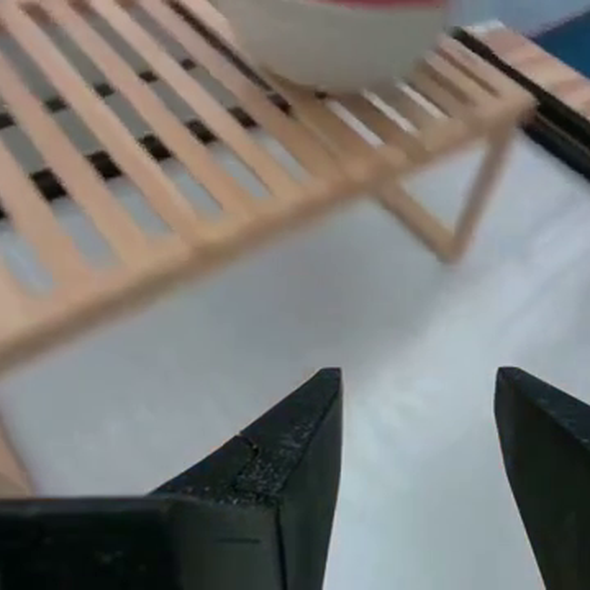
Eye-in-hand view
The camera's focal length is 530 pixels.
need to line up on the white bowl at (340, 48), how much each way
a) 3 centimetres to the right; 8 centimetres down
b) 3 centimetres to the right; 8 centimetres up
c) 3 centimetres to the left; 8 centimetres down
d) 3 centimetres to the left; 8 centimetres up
d
